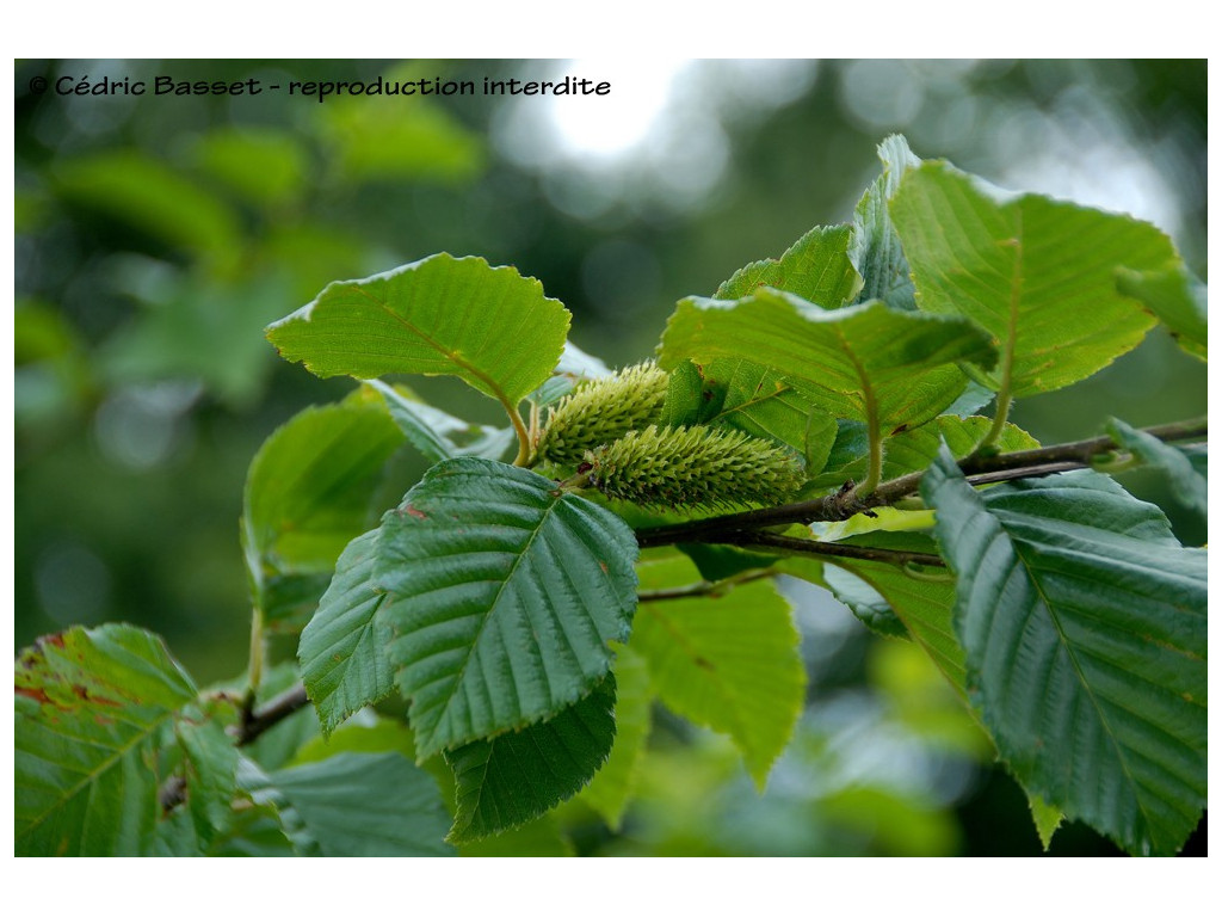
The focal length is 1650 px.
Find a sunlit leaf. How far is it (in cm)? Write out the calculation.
Pixel: (834, 354)
Endpoints: (666, 326), (991, 363)
Size in the image = sqrt((991 - 666)^2 + (363 - 326)^2) = 327 px
Real size: about 4.9 cm
Distance = focal length * real size / size in the image = 1650 * 4.9 / 327 = 24.7 cm
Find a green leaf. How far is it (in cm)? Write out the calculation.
Pixel: (1082, 647)
Endpoints: (944, 453), (1171, 853)
Size in the image = sqrt((1171 - 944)^2 + (853 - 453)^2) = 460 px
Real size: about 6.7 cm
Distance = focal length * real size / size in the image = 1650 * 6.7 / 460 = 24.0 cm
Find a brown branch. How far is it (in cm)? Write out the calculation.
Pixel: (901, 487)
Endpoints: (637, 541), (1204, 423)
Size in the image = sqrt((1204 - 637)^2 + (541 - 423)^2) = 579 px
Real size: about 9.0 cm
Distance = focal length * real size / size in the image = 1650 * 9.0 / 579 = 25.6 cm
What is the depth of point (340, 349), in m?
0.265
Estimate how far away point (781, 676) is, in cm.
36.5
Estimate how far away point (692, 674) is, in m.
0.376
